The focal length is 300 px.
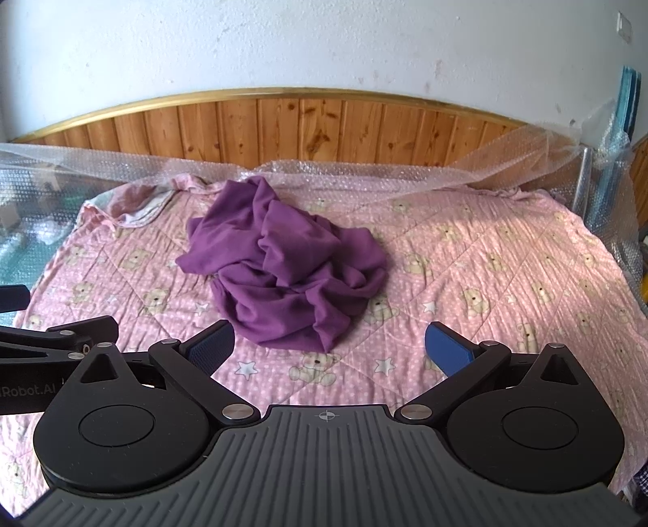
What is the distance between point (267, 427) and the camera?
0.175 feet

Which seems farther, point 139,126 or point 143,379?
point 139,126

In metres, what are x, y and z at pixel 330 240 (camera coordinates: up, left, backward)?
(0.030, 0.000, -0.437)

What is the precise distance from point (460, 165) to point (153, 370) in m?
0.70

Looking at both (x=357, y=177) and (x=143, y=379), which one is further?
(x=357, y=177)

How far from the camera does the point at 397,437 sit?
0.05 meters

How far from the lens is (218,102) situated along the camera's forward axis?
50.2 centimetres

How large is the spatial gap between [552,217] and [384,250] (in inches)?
22.61

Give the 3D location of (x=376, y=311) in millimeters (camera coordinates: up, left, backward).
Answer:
(-73, -68, -431)

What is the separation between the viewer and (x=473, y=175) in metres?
0.64

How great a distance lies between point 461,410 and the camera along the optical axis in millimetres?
56

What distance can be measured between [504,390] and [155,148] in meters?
0.70

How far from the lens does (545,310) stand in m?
0.44

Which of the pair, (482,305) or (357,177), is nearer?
(482,305)

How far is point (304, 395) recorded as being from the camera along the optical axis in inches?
12.91

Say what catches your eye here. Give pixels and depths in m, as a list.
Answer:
- pink bear-print quilt (506,284): 0.488 m
- wooden headboard (324,126): 0.557 m
- purple garment (292,264): 0.381 m

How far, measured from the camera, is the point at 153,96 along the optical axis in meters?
0.48

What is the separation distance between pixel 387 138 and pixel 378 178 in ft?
0.31
